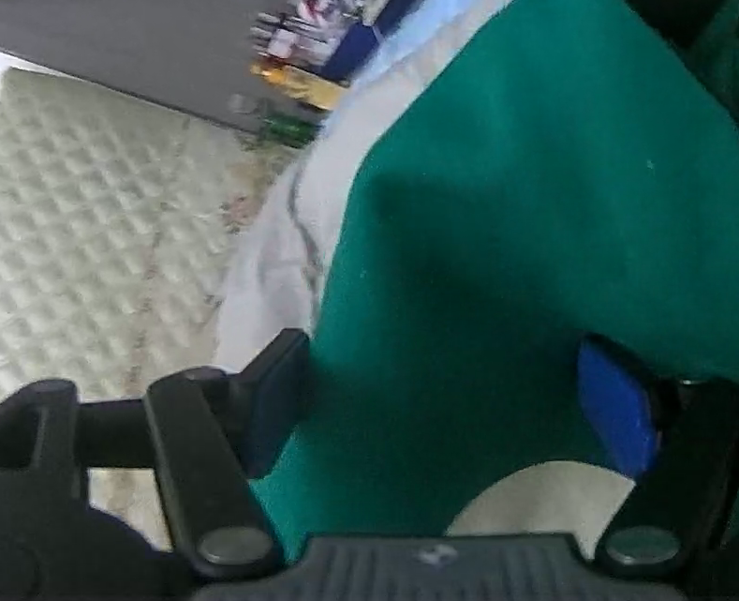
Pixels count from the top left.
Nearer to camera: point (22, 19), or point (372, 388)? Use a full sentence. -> Of point (22, 19) and point (372, 388), the one in front from the camera's view is point (372, 388).
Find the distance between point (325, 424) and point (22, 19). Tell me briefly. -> The straight-line distance between point (325, 424) and point (22, 19) is 128.1 centimeters.
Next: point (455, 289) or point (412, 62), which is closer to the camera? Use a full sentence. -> When point (455, 289) and point (412, 62) are compared by distance to the camera, the closer is point (455, 289).
